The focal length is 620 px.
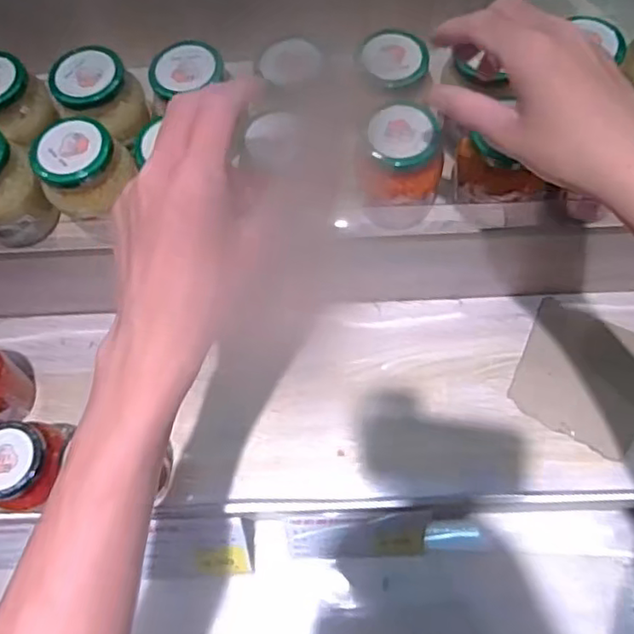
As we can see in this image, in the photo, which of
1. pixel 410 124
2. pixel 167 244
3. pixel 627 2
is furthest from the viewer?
pixel 627 2

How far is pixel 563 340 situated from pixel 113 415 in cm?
46.4

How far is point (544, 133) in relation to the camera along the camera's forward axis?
1.007 feet

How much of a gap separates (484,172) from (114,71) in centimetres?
30.2

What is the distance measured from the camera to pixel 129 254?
0.319 m

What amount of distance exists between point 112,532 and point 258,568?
0.450 meters

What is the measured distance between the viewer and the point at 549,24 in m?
0.313

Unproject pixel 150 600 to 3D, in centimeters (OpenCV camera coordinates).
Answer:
(-17.8, 30.1, 71.9)

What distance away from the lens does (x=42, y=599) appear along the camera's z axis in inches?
12.55

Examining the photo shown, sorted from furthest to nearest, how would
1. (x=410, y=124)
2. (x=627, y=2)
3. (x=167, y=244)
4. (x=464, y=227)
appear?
(x=627, y=2) > (x=464, y=227) > (x=410, y=124) > (x=167, y=244)

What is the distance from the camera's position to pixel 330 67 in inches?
18.86

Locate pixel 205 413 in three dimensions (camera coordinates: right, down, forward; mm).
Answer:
(-109, 93, 633)

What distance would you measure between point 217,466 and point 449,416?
0.229 meters

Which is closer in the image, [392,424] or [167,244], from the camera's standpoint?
[167,244]

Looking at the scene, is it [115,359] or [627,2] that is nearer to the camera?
[115,359]

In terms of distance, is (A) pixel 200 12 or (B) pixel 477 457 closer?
(A) pixel 200 12

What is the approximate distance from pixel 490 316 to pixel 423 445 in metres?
0.148

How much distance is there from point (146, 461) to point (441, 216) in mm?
326

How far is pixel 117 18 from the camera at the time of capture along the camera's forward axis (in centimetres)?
54.0

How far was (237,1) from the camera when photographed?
0.539 m

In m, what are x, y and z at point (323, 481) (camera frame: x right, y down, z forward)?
(0.007, 0.155, 0.616)

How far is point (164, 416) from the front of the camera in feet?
1.056

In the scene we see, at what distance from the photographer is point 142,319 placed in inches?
12.40
